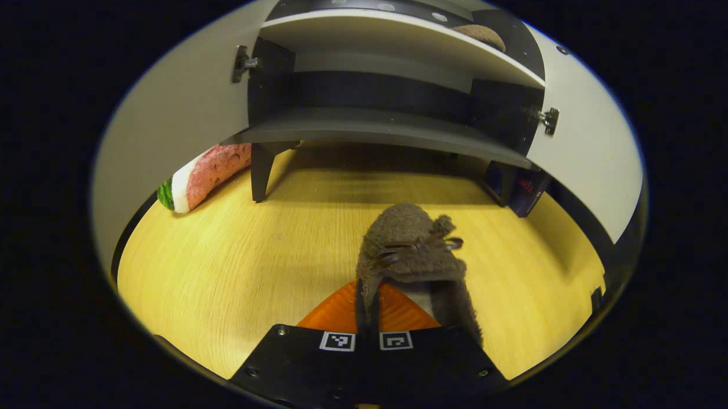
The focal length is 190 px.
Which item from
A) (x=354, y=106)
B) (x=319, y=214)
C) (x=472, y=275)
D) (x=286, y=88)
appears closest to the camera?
(x=472, y=275)

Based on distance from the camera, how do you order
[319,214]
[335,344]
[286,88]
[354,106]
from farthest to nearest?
[354,106] > [286,88] > [319,214] > [335,344]

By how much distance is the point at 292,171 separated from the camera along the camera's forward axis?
33.0 cm

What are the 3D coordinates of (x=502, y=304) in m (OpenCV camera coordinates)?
(0.166, 0.137, 0.145)

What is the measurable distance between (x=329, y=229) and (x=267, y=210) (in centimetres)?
9.8

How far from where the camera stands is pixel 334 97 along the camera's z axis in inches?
15.43

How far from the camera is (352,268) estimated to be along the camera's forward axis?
0.605ft

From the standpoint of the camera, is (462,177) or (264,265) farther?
(462,177)

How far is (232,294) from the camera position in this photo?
0.13 metres

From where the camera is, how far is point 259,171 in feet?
0.76

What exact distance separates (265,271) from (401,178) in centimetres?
28.8

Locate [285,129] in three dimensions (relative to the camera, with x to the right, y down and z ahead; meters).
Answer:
(-0.086, -0.092, 0.176)

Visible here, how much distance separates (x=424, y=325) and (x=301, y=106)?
1.593 ft

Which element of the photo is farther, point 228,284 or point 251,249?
point 251,249

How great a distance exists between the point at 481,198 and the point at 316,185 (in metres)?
0.32

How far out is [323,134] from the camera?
184 mm

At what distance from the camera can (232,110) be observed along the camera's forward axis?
0.443 feet

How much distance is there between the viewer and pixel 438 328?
2.58 inches

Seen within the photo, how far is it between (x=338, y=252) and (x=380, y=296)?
0.09m

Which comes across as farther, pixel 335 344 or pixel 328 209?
pixel 328 209

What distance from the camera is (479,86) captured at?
0.34 m

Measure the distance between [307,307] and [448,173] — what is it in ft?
1.31

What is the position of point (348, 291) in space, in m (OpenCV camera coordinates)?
(-0.011, 0.073, 0.123)
